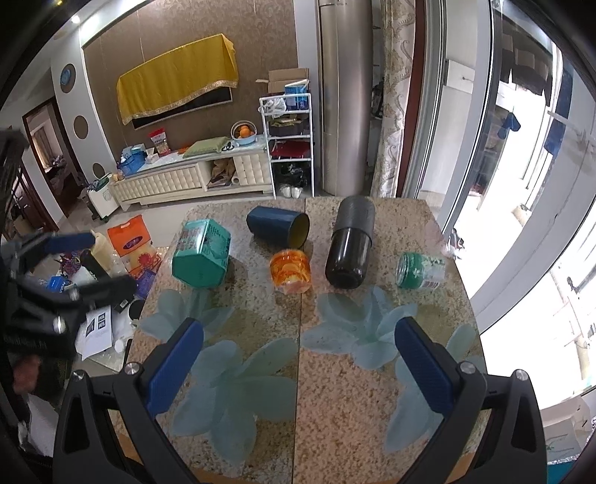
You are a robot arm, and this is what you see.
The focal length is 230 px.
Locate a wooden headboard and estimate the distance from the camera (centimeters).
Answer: I can't find the wooden headboard in this picture.
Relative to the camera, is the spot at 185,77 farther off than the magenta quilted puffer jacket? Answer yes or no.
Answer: I don't see the magenta quilted puffer jacket anywhere in the frame.
Could you estimate how far the spot at 367,188 is from the camera?
Answer: Depth: 175 cm.
Locate the green hexagonal tin and estimate the distance from the camera (centimeters).
Answer: 201,253, 34 cm
Where in the image can you see the dark blue cup?
Answer: 278,225
What's the distance from my viewpoint to the spot at 306,120?
Answer: The camera is 135 cm from the spot at 306,120.
